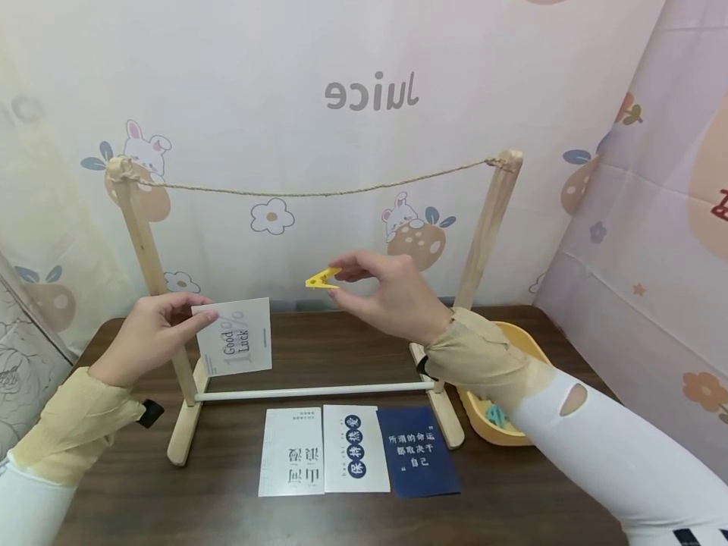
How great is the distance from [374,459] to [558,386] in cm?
32.5

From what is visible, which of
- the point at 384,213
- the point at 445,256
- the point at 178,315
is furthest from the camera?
the point at 445,256

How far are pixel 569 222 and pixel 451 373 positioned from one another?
527mm

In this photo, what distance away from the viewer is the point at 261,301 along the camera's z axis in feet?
1.426

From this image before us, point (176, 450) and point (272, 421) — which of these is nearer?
point (176, 450)

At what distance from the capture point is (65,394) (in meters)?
0.307

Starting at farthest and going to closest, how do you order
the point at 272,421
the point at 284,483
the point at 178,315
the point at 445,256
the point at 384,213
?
the point at 445,256 → the point at 384,213 → the point at 272,421 → the point at 284,483 → the point at 178,315

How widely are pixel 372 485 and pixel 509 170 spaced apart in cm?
48.7

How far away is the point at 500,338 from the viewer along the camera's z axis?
1.119 ft

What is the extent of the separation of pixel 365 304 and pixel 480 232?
18.4 cm

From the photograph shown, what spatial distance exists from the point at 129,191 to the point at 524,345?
26.25 inches

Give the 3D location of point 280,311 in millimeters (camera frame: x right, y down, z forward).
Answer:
(-208, 106, 858)

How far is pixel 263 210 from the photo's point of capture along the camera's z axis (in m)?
0.678

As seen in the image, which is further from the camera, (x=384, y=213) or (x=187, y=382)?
(x=384, y=213)

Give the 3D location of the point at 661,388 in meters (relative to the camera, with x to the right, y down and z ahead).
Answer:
(0.456, 0.198, 0.606)

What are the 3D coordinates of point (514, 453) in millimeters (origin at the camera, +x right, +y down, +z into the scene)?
(224, 302, 562)

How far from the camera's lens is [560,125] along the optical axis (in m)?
0.658

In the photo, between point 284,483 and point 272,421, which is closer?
point 284,483

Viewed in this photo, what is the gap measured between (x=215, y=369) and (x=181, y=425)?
16.5 cm

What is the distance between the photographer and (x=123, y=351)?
336 mm

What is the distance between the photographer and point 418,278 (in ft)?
1.170

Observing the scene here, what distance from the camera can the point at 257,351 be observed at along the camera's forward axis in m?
0.472

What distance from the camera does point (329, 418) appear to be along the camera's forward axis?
587 millimetres
